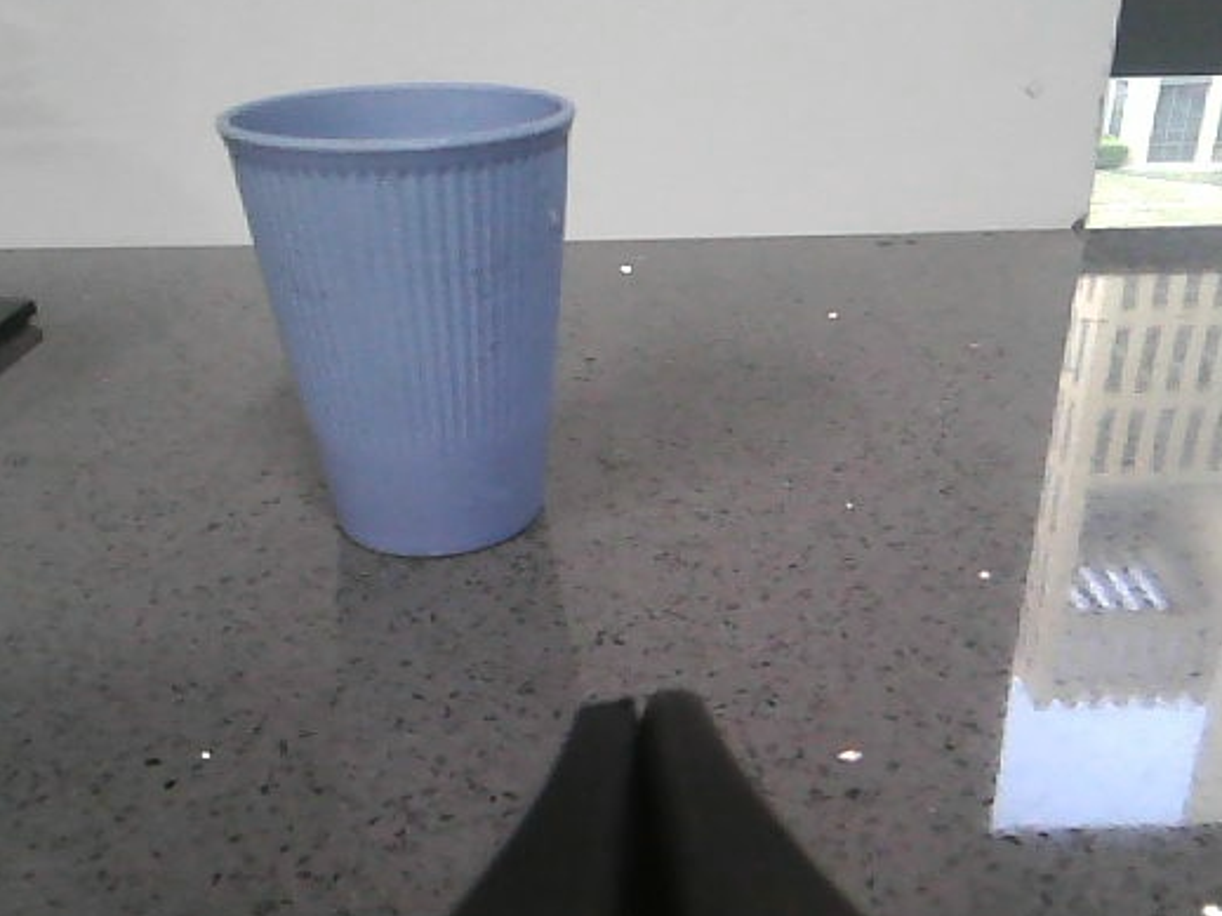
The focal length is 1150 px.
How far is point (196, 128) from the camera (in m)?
0.544
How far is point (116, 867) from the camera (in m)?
0.204
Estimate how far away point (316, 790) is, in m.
0.221
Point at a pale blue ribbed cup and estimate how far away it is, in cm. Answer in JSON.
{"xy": [406, 206], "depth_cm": 24.4}
